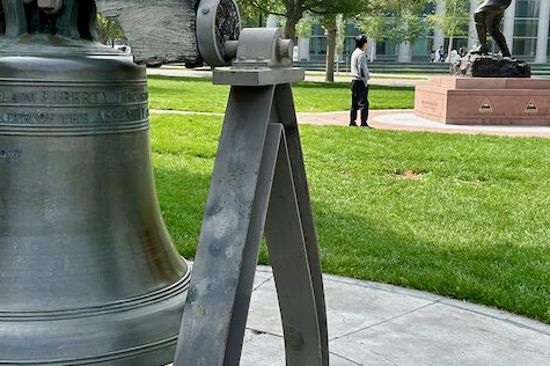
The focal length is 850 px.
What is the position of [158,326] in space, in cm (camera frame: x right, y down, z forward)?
(-39, 48, 281)

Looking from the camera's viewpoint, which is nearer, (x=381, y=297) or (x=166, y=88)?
(x=381, y=297)

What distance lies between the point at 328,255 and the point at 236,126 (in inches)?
168

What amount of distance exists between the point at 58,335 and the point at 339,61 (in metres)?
59.4

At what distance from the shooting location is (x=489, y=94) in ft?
58.5

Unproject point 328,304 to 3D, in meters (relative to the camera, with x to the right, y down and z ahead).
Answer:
(0.34, 0.79, 5.60)

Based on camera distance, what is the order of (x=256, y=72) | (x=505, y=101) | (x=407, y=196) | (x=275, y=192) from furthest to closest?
(x=505, y=101), (x=407, y=196), (x=275, y=192), (x=256, y=72)

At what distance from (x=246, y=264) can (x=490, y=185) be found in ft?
27.1

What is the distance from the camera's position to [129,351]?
269 centimetres

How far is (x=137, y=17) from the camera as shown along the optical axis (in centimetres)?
265

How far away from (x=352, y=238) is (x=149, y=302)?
4818 mm

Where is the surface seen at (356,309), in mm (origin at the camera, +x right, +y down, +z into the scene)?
(512, 810, 5520)

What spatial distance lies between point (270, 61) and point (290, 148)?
655 mm

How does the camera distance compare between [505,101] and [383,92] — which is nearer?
[505,101]

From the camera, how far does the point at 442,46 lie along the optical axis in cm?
6542

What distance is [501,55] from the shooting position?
20111 millimetres

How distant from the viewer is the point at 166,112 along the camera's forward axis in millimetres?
17473

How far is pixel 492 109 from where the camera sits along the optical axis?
17867 millimetres

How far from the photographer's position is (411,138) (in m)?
14.6

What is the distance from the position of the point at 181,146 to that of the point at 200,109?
21.0 ft

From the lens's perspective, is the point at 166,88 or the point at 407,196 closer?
the point at 407,196

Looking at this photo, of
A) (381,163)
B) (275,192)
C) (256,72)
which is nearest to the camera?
(256,72)

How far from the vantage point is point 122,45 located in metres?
3.42
